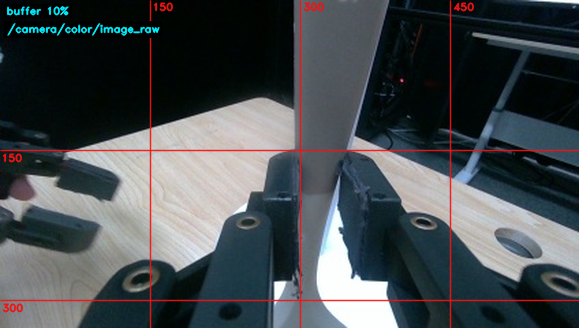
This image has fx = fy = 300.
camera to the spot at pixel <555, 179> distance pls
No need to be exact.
Close to 162 cm.
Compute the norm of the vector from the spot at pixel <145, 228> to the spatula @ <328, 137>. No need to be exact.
They're about 31 cm apart.
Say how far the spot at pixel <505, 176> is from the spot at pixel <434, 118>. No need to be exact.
The distance is about 49 cm.
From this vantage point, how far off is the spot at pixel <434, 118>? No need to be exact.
Depth: 173 cm.
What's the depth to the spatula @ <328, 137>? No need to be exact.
It's about 9 cm away.
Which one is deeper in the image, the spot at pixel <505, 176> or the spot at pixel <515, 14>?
It's the spot at pixel <505, 176>.
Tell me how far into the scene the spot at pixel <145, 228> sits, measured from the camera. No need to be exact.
Roughly 33 cm.
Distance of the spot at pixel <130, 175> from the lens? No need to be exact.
It's 42 cm away.
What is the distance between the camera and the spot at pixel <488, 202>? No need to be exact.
That's 43 cm.
